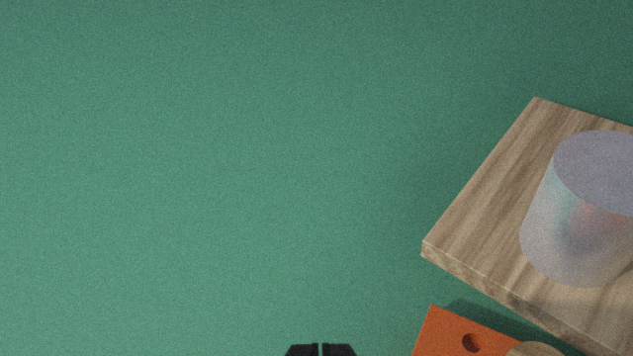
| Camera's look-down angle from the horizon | 48° |
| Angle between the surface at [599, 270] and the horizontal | 90° |
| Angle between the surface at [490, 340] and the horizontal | 0° |
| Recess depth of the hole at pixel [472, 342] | 0.6 centimetres |
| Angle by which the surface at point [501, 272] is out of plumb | 90° |
